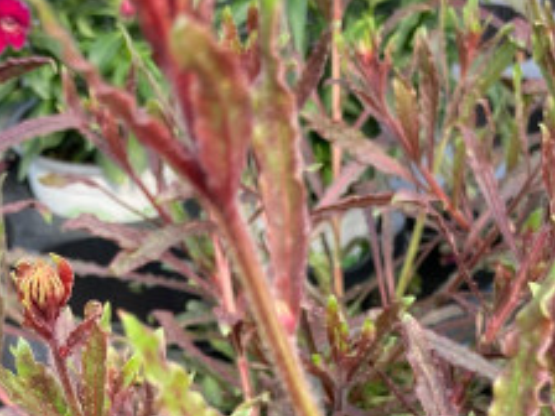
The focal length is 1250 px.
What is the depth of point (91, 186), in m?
2.092
